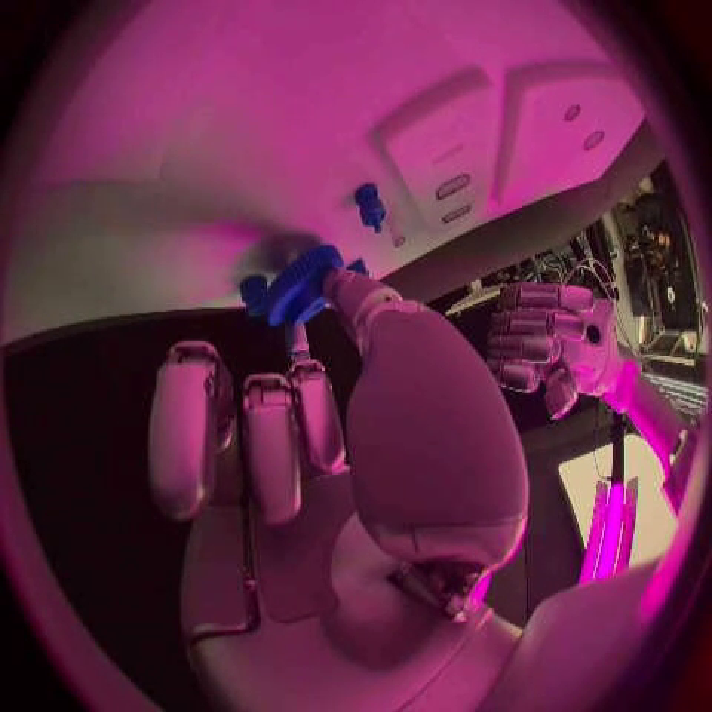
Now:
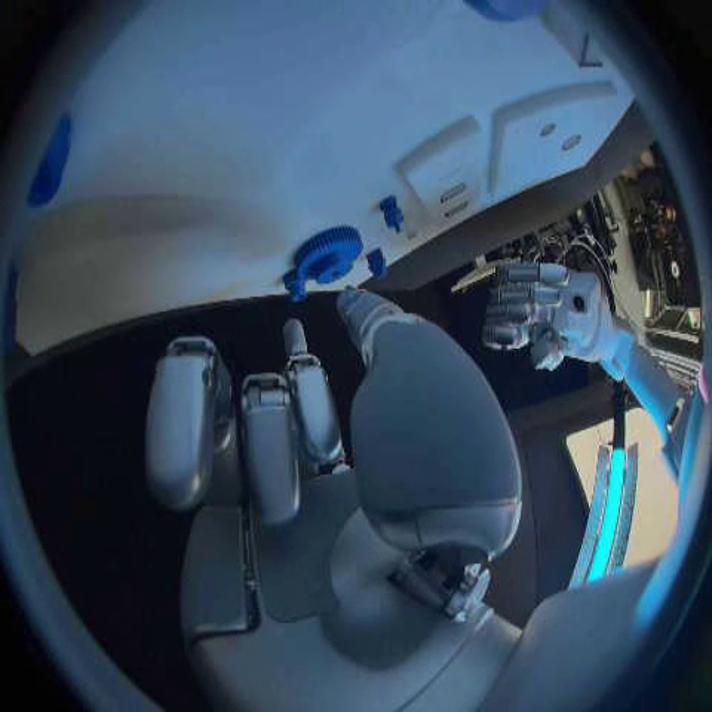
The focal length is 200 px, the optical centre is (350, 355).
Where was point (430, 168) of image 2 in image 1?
[422, 138]
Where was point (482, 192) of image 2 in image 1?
[489, 193]
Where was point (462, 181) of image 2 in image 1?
[464, 171]
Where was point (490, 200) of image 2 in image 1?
[497, 208]
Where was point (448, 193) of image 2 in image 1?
[447, 186]
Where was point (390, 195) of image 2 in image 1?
[368, 181]
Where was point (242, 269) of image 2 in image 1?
[182, 273]
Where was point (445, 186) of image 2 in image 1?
[443, 173]
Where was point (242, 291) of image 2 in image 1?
[192, 300]
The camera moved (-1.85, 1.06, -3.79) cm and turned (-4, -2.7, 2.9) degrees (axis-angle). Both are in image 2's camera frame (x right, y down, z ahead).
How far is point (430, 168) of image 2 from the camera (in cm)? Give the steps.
Match in image 1: (422, 138)
Lens distortion: too large to triangulate
Estimated depth ≈ 9.2 cm
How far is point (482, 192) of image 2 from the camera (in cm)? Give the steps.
Match in image 1: (489, 193)
Lens distortion: too large to triangulate
Estimated depth ≈ 13.8 cm
